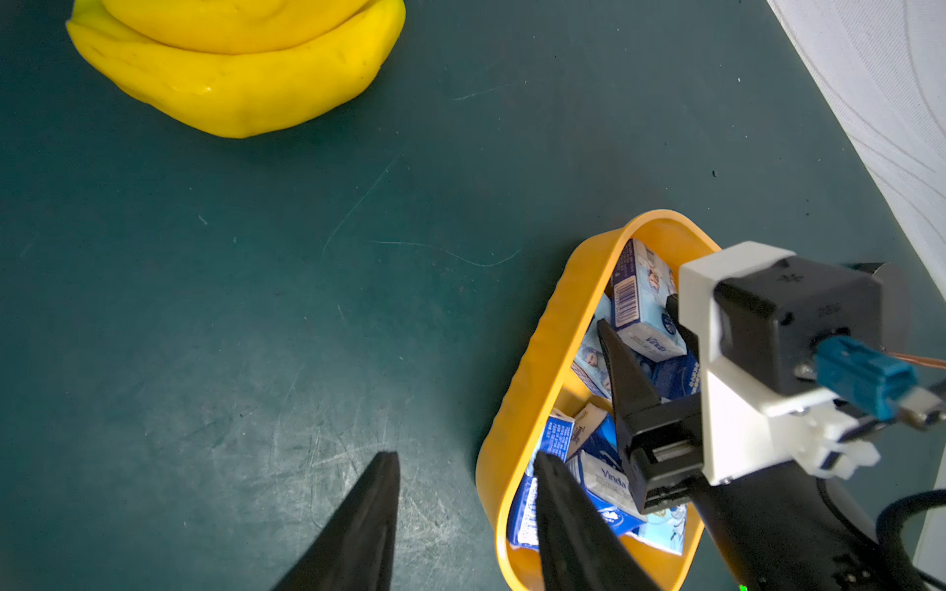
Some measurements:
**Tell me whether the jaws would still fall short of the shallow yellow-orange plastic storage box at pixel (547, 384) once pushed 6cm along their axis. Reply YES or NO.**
YES

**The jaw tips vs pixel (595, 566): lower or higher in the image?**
higher

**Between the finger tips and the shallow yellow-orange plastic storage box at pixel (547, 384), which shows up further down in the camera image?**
the finger tips

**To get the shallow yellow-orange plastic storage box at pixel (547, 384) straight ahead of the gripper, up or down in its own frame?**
down

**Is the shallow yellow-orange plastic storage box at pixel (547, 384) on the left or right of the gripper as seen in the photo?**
right

